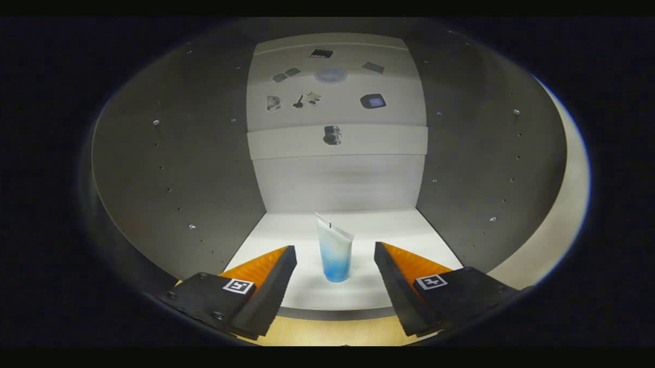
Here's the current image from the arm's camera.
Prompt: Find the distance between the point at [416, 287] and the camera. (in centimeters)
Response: 7 centimeters.

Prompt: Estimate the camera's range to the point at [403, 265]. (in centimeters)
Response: 10 centimeters.

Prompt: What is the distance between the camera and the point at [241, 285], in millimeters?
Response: 73 millimeters.

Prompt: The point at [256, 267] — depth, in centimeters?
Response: 11 centimeters.

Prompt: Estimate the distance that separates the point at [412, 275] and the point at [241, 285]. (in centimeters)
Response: 10 centimeters.

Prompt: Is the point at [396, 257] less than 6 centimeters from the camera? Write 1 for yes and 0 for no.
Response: 0

